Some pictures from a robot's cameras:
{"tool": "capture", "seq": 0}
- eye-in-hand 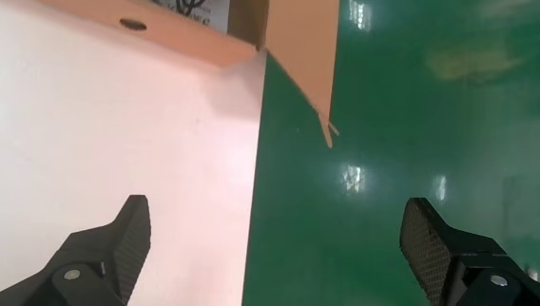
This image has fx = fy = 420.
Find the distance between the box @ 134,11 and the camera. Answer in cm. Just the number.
26.5

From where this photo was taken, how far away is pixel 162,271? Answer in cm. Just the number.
29.4

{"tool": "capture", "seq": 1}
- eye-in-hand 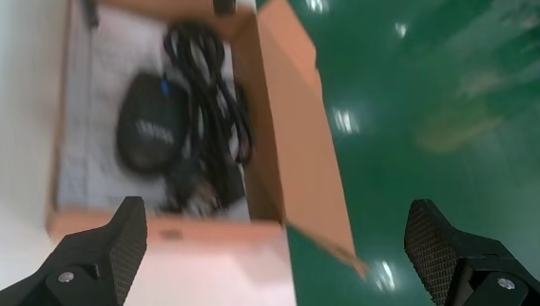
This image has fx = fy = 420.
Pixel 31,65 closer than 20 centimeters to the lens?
no

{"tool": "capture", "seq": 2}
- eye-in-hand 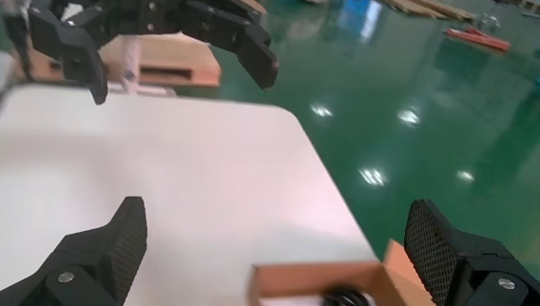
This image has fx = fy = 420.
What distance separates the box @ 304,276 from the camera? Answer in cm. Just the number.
48.6

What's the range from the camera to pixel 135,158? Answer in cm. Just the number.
67.6

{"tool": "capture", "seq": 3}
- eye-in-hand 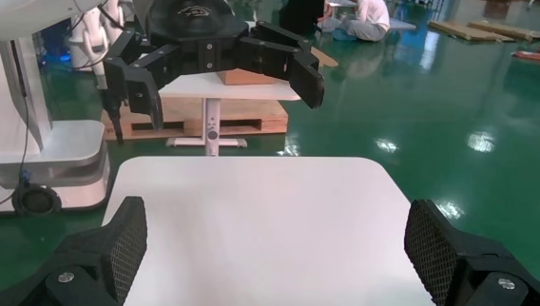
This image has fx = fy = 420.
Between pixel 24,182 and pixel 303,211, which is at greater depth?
pixel 24,182

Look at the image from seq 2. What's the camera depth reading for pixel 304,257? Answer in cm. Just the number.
55.9

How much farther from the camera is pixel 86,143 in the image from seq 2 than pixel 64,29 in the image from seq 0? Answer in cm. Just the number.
41.3

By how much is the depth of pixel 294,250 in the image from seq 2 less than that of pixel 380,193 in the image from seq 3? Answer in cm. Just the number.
23.5

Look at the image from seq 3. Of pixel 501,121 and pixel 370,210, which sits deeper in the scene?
pixel 501,121

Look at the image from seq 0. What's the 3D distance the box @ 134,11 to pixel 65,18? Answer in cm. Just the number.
4.9

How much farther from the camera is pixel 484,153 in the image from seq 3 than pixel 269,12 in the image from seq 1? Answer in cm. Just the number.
216.0

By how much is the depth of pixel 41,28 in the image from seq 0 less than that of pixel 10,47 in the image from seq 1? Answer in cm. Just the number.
6.4

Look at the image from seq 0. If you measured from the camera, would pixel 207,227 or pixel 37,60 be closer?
pixel 37,60

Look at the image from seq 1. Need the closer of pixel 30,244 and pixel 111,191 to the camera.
pixel 30,244

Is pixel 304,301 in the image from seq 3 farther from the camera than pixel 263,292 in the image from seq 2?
yes

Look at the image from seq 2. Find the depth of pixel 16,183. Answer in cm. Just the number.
58.1

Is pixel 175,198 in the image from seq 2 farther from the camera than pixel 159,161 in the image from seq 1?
yes

